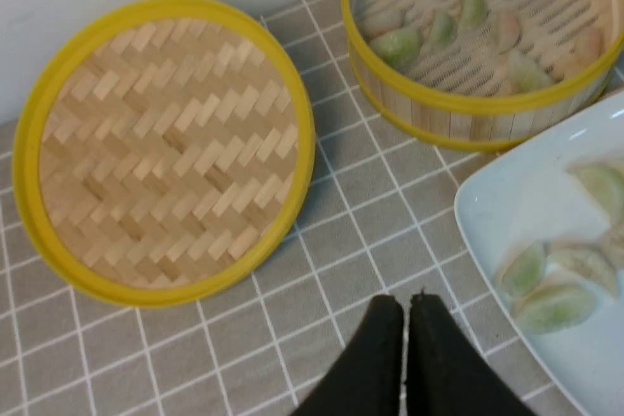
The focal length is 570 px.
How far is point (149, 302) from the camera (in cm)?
46.2
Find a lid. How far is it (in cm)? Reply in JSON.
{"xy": [166, 135], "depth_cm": 51.0}
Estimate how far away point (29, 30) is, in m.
0.509
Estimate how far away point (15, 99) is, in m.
0.559
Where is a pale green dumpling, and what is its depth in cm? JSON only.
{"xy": [561, 305], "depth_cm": 42.5}
